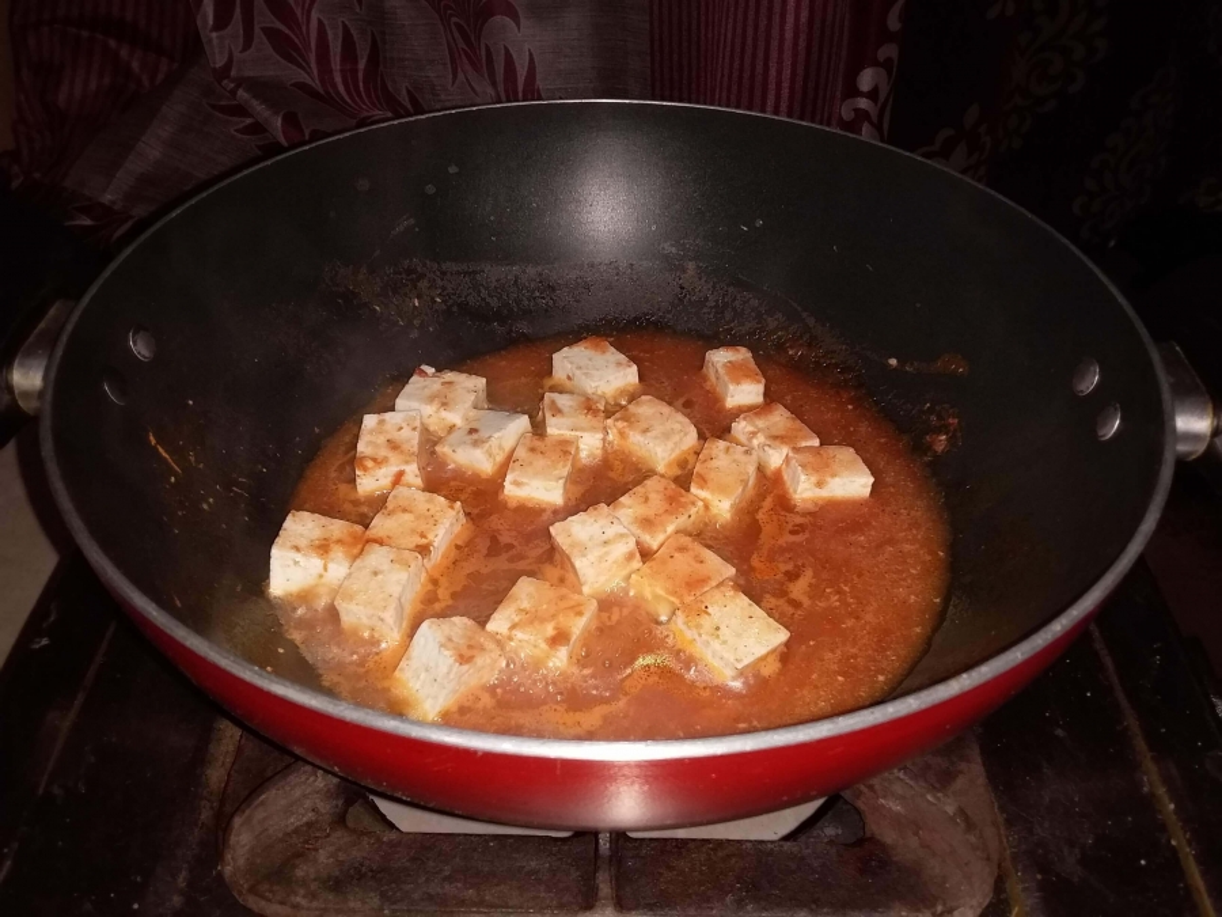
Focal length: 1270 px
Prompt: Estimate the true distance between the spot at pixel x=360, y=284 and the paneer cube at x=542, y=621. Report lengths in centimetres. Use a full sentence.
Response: As the crow flies, the spot at pixel x=360, y=284 to the paneer cube at x=542, y=621 is 16 centimetres.

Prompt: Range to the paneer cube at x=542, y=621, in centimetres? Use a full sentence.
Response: The z-distance from the camera to the paneer cube at x=542, y=621 is 38 centimetres.

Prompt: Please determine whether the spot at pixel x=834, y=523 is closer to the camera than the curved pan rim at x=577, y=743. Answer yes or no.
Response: No.

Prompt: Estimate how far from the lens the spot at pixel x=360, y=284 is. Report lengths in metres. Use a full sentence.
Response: Seen from the camera, the spot at pixel x=360, y=284 lies at a depth of 0.46 metres.

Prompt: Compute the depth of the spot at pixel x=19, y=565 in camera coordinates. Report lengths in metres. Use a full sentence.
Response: The z-distance from the camera to the spot at pixel x=19, y=565 is 0.52 metres.

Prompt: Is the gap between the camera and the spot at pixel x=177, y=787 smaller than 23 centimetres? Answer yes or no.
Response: No.

